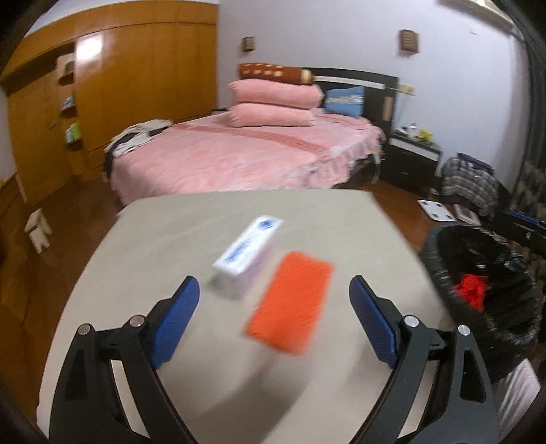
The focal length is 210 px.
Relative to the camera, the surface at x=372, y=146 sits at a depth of 148.4 cm.
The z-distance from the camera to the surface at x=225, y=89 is 289.2 cm.
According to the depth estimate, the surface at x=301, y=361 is 17.4 cm from the camera.
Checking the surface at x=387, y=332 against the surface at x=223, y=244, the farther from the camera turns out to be the surface at x=223, y=244.
